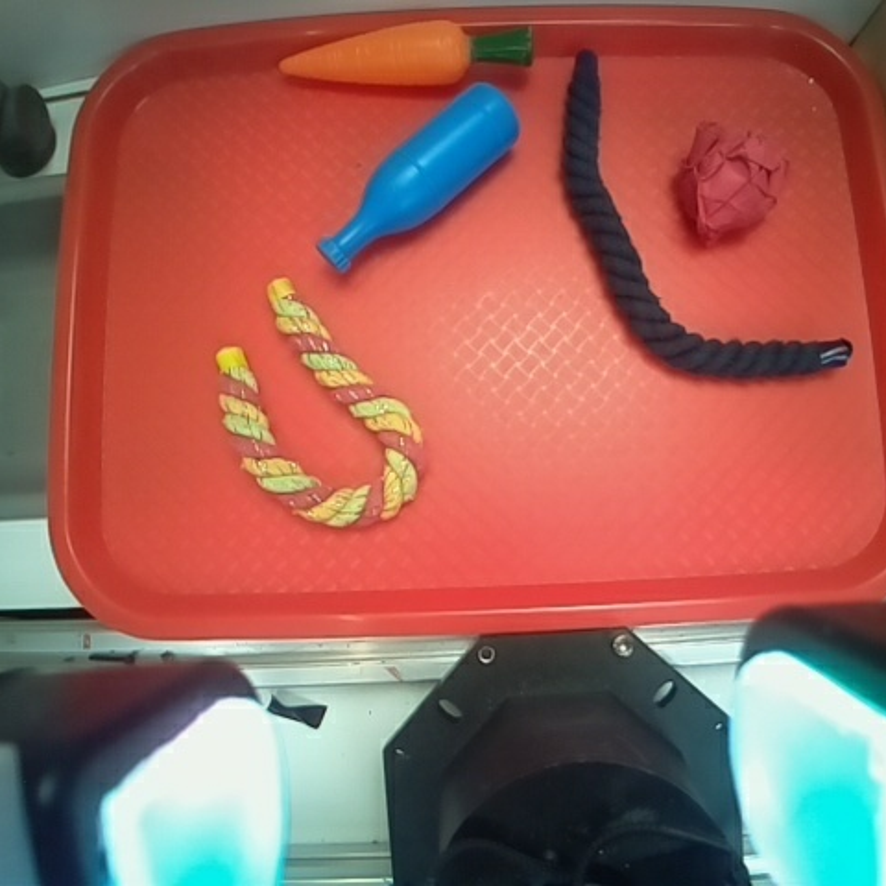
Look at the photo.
Please say which way the paper at (x=728, y=181) must be moved horizontally for it to be centred in this photo. -> Left
In the image, to move the tray at (x=508, y=556) to the paper at (x=728, y=181), is the direction down or up? -> Up
If you use the tray at (x=508, y=556) as a reference, is the paper at (x=728, y=181) on the left or the right in the photo? -> Right
With fingers that open to 0.027 meters, is the paper at (x=728, y=181) narrow enough for the gripper to close around it? Yes or no? -> No
